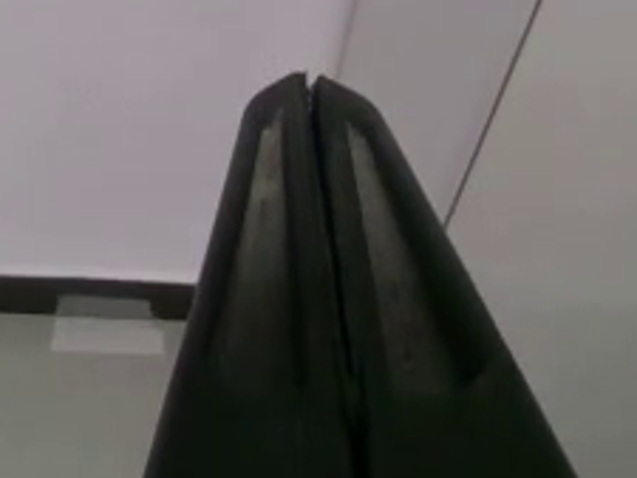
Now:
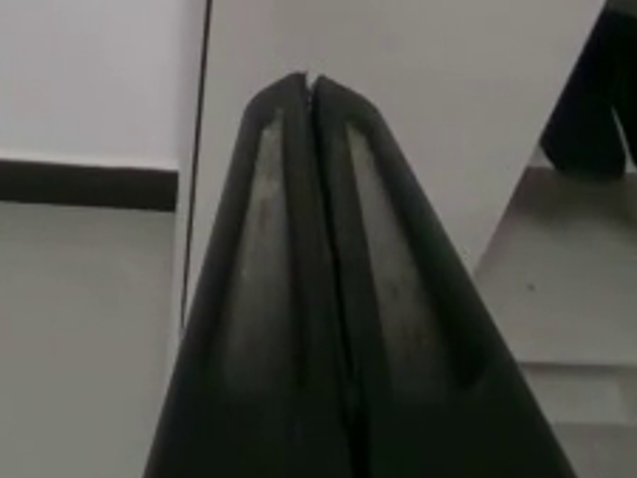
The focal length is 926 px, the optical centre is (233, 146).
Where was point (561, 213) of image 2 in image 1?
out of view
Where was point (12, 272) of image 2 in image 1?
[119, 402]
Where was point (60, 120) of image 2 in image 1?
[172, 243]
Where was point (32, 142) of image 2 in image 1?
[139, 264]
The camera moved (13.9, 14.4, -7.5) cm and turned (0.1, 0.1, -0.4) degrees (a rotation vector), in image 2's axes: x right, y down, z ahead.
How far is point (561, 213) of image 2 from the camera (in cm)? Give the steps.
In image 1: out of view, so can't triangulate
Depth by eye: about 111.6 cm
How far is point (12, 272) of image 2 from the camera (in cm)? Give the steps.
In image 1: (119, 402)
Lens distortion: small
Corrected for the turn = (119, 402) rotated by (-0.1, -0.1, 0.4) degrees = (116, 403)
Disparity in y = 403 - 272 = 131 px
Pixels from centre = 403 - 146 = 257 px
Depth = (focal length * move down - pixels from centre * move ahead) / disparity = (926 * 14.4 - 257 * (-7.5)) / 131 = (13334.4 - (-1927.5)) / 131 = 15261.9 / 131 = 116.5 cm
